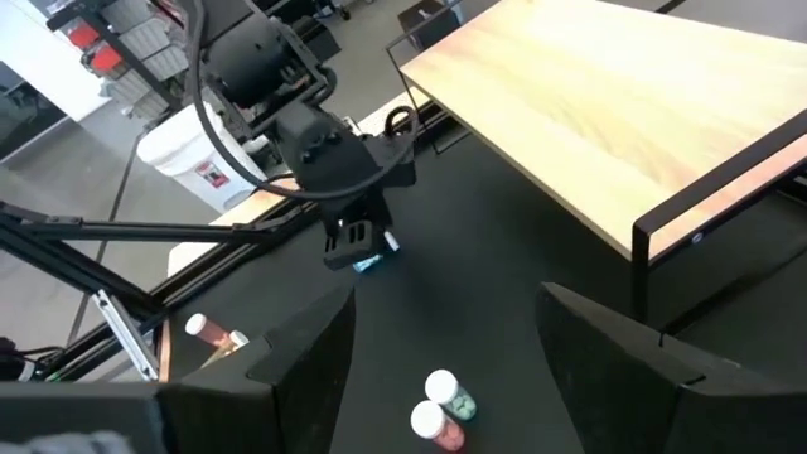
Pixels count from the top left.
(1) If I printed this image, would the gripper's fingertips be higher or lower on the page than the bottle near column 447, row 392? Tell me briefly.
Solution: In the image, the gripper's fingertips appear higher than the bottle near column 447, row 392.
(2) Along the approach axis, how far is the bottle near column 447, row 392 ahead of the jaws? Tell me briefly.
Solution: 15.9 cm or so.
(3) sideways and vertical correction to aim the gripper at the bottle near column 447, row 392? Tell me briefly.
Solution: Shift 2.2 cm right and 17.8 cm down.
